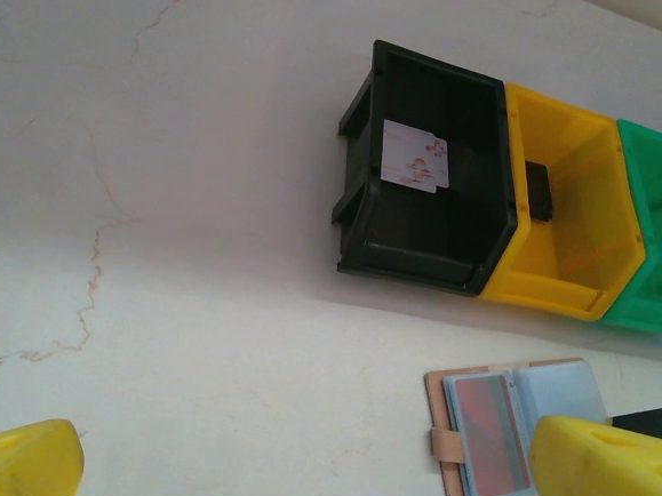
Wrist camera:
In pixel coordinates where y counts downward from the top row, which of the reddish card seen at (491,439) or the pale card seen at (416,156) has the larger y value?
the reddish card
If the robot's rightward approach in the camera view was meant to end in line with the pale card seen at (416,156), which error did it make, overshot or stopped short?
stopped short
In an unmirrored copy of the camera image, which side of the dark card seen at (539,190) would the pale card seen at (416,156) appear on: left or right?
left
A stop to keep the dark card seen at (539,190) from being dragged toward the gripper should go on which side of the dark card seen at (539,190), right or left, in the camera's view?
left
